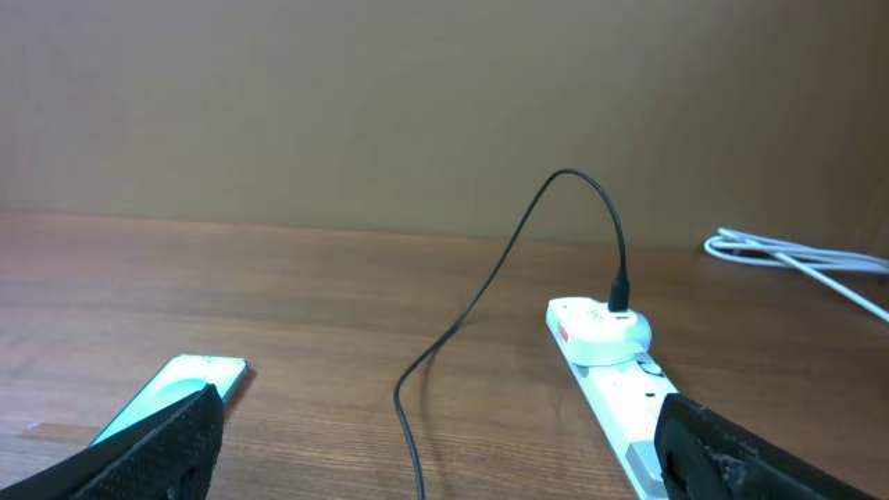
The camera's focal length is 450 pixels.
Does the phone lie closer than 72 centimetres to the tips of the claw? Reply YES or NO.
YES
